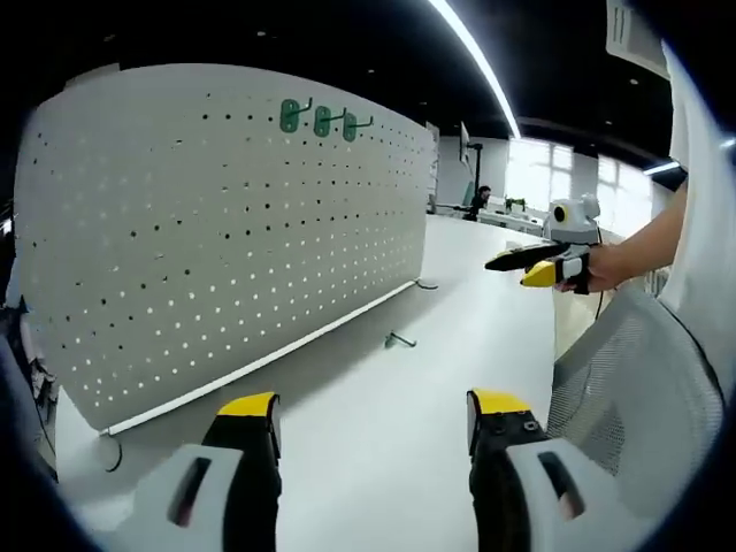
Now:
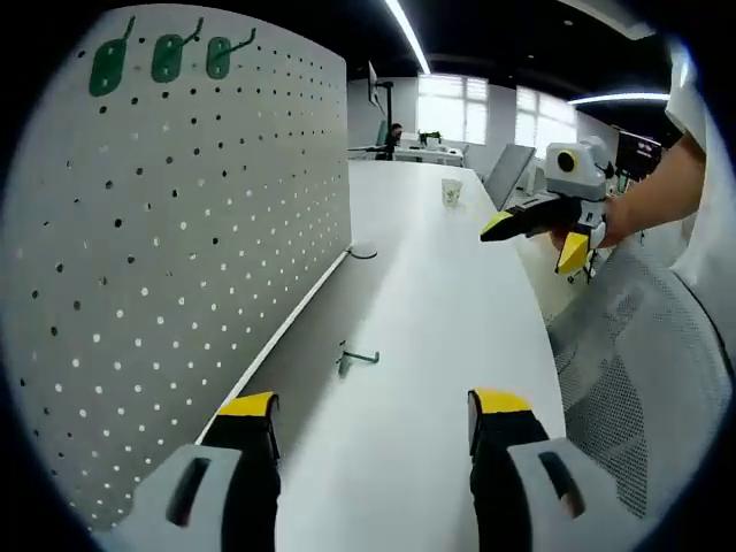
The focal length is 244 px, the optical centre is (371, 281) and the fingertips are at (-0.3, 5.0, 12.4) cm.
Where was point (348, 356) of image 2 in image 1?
[394, 337]
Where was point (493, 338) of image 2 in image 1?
[507, 356]
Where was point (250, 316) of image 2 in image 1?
[312, 304]
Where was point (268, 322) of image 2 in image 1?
[327, 312]
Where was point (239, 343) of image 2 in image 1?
[298, 318]
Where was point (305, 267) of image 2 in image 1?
[372, 282]
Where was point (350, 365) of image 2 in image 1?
[394, 343]
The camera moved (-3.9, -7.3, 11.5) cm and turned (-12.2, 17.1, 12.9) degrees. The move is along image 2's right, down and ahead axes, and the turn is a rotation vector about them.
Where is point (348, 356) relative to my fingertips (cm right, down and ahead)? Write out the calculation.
Match in image 1: (394, 337)
Lens distortion: small
With the camera's turn undone = (394, 337) rotated by (12.2, -17.1, -12.9) degrees = (327, 286)
Parallax in y = 286 - 356 = -70 px
Pixels from centre = 286 - 281 = 5 px
Depth = (focal length * move down - pixels from centre * move ahead) / parallax = (244 * (-7.3) - 5 * 11.5) / (-70) = (-1781.2 - 57.5) / (-70) = -1838.7 / (-70) = 26.3 cm
Right of the camera: about -2.6 cm
Down from the camera: about 8.4 cm
Offset = (right, down, depth) - fingertips = (-2.6, 8.4, 26.3) - (-0.3, 5.0, 12.4) = (-2.3, 3.4, 13.9) cm
Is that point where the fingertips would close? no
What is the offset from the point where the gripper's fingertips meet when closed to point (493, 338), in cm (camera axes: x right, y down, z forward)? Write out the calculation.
Match in image 1: (507, 356)
Lens distortion: too large to triangulate
Depth: about 28.2 cm
Right of the camera: about 15.8 cm
Down from the camera: about 7.4 cm
Offset = (right, down, depth) - fingertips = (15.8, 7.4, 28.2) - (-0.3, 5.0, 12.4) = (16.1, 2.4, 15.8) cm
Is that point where the fingertips would close? no
